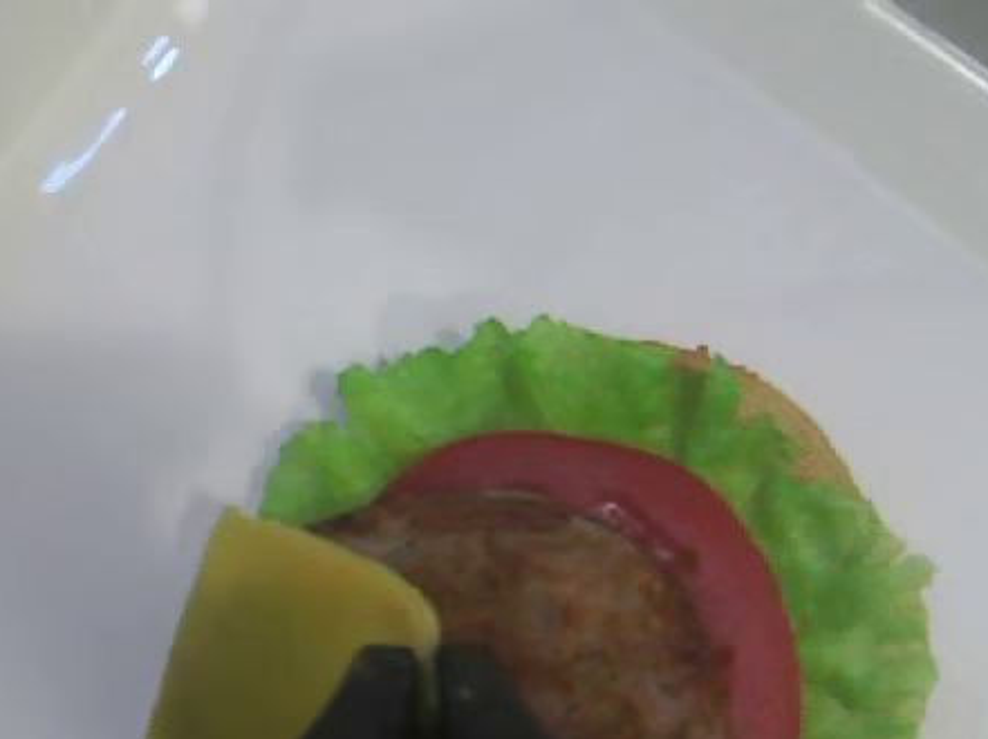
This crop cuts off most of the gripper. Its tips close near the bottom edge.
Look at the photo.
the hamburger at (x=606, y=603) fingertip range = 0.050 meters
